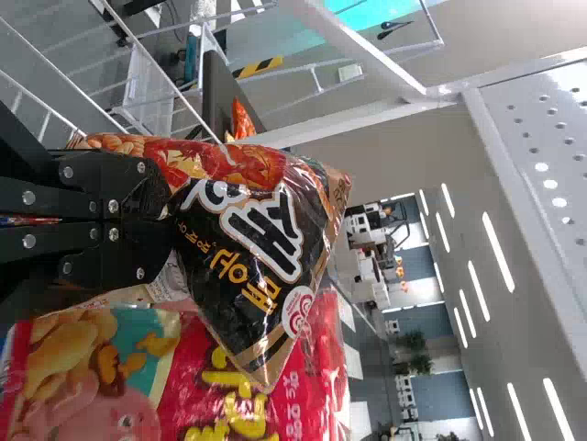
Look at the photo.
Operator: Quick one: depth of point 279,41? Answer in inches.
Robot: 89.6 inches.
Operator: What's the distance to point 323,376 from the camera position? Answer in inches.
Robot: 10.0 inches.
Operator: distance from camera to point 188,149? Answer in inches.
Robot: 7.6 inches.
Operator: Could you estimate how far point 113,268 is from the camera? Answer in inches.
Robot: 5.1 inches.
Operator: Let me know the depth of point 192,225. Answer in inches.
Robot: 6.2 inches.
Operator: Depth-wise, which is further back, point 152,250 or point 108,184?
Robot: Point 152,250.
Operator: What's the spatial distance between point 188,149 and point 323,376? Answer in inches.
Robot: 7.0 inches.
